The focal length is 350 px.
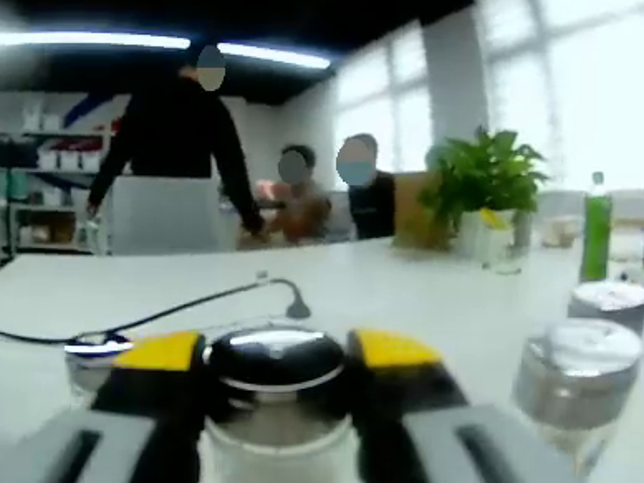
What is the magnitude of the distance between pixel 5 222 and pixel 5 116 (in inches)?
77.24

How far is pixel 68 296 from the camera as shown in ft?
1.55

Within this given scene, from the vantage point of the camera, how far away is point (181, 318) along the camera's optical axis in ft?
1.52

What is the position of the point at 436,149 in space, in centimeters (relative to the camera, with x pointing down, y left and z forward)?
(-26.2, -34.8, 97.0)

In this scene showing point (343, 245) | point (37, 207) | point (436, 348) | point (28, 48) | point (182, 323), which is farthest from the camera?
point (37, 207)

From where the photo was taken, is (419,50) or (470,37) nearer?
(470,37)

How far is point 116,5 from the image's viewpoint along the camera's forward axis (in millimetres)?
2292

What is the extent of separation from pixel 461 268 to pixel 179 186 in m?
1.12

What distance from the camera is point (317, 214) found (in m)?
2.33

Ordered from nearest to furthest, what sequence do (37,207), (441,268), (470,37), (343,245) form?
1. (441,268)
2. (343,245)
3. (470,37)
4. (37,207)

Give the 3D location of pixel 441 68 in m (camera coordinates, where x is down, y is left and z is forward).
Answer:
(-1.526, -1.147, 2.758)

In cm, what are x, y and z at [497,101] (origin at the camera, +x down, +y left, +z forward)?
(-104.0, -144.8, 235.4)

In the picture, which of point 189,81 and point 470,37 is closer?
point 189,81

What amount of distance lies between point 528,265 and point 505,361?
54.7cm

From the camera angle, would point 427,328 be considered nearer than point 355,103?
Yes

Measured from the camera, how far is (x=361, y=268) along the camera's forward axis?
84.9cm

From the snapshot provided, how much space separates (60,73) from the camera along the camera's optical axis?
11.504ft

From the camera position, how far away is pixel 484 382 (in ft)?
0.96

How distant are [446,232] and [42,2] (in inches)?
146.77

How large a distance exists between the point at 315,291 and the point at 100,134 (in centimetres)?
483.4

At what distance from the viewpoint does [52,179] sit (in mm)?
3787

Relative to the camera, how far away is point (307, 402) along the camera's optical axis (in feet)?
0.28

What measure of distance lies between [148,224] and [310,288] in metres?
0.92
